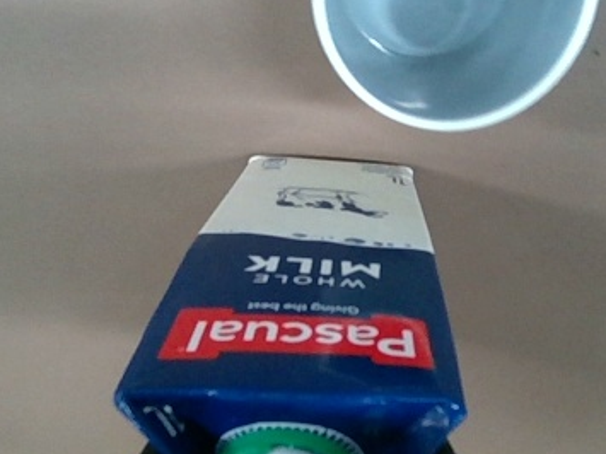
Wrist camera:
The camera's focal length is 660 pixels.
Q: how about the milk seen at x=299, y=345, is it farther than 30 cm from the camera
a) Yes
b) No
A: b
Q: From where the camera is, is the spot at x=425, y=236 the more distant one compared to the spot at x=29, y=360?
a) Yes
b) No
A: b
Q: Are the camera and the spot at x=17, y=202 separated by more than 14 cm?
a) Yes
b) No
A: a
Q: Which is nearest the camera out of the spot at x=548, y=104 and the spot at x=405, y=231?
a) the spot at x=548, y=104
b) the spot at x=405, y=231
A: b
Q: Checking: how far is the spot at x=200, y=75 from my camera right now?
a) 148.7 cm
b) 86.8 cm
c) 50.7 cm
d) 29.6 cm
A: d
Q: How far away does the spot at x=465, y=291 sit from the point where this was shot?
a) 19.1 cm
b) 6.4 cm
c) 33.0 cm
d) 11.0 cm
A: c
